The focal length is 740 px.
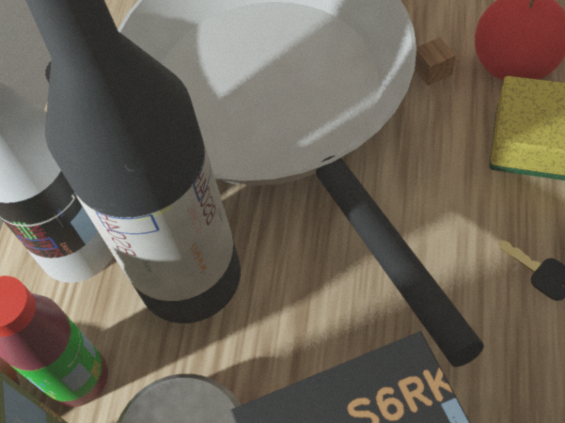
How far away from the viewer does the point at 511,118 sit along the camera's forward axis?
21.10 inches

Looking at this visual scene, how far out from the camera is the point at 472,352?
42.3 centimetres

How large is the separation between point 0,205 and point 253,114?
0.737 feet

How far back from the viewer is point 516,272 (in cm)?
51.6

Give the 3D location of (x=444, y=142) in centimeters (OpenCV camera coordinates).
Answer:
(12.4, -5.3, 57.4)

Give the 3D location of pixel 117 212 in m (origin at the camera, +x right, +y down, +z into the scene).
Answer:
(-0.086, 0.001, 0.384)

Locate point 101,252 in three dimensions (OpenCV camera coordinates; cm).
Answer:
(-13.0, 2.9, 53.0)

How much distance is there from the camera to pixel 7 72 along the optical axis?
1.639m

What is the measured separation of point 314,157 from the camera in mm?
572

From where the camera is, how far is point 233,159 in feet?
1.896

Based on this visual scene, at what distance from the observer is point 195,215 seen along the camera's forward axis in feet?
1.358

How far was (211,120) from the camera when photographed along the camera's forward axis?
599 millimetres

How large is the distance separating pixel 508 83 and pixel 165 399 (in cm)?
33.2

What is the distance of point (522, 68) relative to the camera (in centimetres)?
55.7
